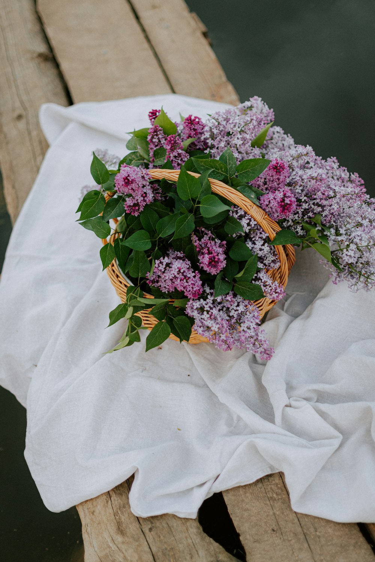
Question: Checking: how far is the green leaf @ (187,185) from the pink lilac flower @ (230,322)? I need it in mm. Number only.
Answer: 254

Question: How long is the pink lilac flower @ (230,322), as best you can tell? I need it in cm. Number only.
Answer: 17.5

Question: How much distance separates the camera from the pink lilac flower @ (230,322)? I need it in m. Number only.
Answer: 1.125

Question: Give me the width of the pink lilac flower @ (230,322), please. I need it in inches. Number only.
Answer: 3.9

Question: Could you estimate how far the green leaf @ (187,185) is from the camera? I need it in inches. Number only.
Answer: 42.7

